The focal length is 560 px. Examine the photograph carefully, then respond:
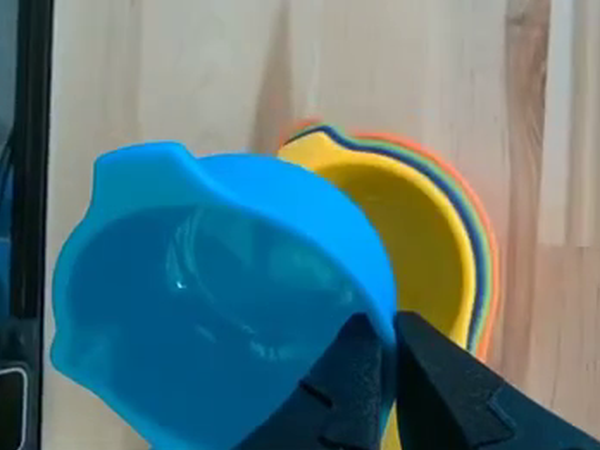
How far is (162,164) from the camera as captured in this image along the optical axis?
0.303ft

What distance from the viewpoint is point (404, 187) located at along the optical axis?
0.185 meters

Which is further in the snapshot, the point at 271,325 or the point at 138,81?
the point at 138,81

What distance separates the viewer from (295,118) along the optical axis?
0.779 feet

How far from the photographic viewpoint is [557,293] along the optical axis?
198 millimetres

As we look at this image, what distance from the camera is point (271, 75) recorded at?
0.793 ft

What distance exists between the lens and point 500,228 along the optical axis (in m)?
0.206

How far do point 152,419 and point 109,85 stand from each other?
195 mm

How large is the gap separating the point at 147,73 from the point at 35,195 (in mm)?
85

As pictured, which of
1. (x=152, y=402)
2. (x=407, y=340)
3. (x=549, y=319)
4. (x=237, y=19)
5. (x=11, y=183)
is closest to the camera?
(x=407, y=340)

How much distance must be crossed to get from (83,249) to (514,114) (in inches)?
6.40

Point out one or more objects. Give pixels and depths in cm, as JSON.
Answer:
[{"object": "teal measuring cup", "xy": [204, 337], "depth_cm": 13.0}]

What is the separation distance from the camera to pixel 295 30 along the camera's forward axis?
0.781 ft

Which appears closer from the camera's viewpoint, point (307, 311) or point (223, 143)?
point (307, 311)

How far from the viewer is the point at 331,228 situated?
0.328 ft

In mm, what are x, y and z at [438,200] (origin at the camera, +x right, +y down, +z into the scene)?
(46, -8, 183)

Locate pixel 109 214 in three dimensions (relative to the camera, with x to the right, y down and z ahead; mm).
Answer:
(-33, -2, 100)

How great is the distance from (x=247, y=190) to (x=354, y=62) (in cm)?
14.9
